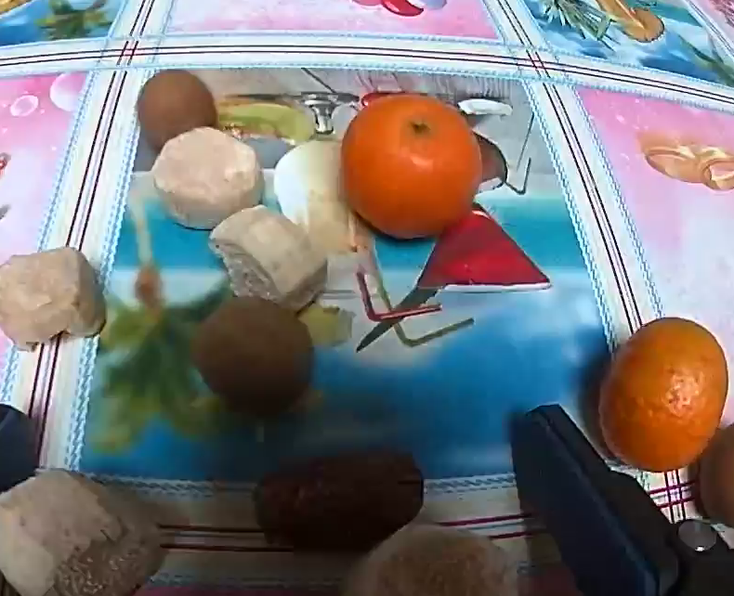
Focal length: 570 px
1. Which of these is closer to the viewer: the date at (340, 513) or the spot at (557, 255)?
date at (340, 513)
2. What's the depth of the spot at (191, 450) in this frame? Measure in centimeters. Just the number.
10.8
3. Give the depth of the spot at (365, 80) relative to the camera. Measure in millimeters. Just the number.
172
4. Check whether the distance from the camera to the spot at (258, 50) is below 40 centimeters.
yep
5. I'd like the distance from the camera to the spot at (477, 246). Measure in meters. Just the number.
0.144
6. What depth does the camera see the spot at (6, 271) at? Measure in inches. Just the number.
4.2
